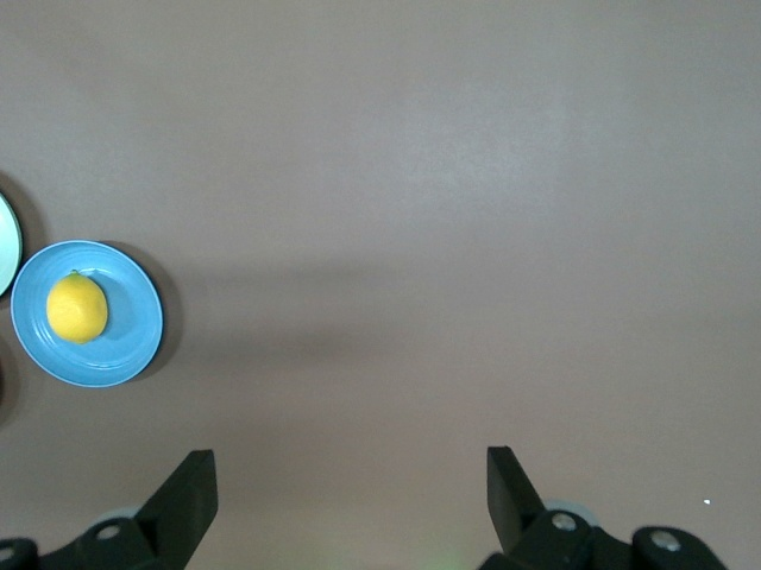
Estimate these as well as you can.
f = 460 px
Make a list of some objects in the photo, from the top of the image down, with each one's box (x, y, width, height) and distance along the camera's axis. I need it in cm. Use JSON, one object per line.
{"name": "blue plate", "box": [11, 241, 152, 146], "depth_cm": 61.6}
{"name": "yellow lemon", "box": [46, 271, 62, 73], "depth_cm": 56.0}

